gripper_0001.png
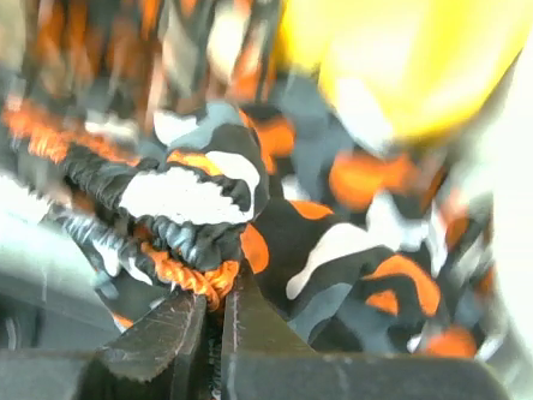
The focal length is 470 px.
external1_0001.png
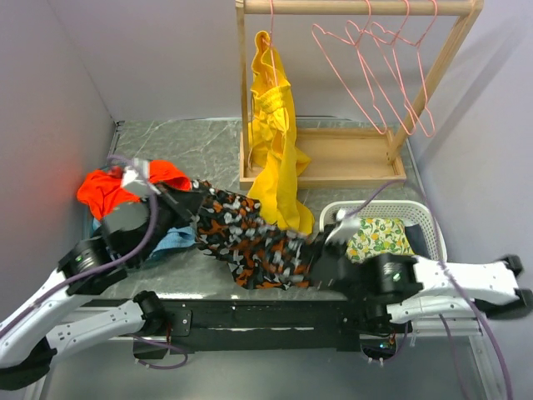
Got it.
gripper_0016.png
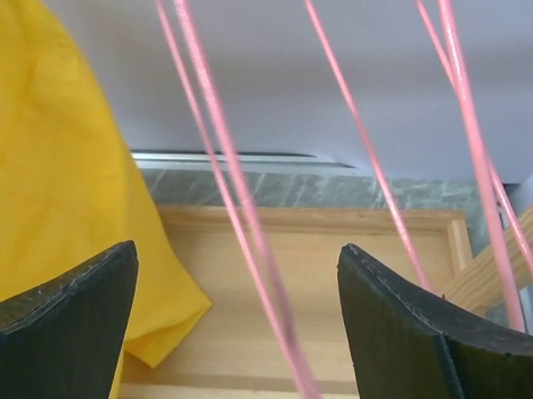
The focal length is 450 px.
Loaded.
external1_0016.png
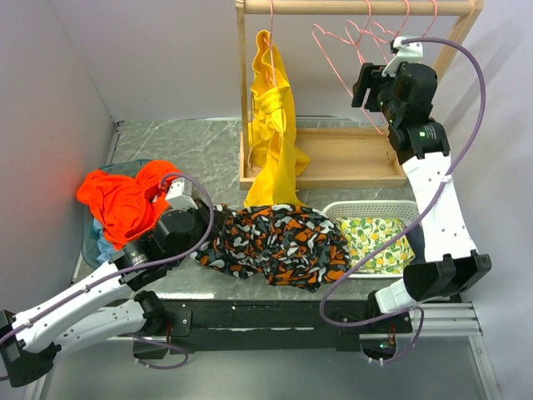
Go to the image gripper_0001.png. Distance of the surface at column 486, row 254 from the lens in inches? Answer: ~12.2 inches
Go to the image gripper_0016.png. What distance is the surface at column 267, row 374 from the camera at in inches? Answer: ~20.4 inches
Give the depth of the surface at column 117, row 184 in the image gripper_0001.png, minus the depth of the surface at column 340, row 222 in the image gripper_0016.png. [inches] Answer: -18.3 inches
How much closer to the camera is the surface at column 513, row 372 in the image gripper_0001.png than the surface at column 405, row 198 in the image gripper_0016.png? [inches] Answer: 13.1 inches
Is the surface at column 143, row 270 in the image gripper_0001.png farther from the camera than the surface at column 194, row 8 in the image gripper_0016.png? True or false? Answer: false
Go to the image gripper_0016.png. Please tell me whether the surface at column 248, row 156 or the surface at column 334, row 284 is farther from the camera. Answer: the surface at column 248, row 156
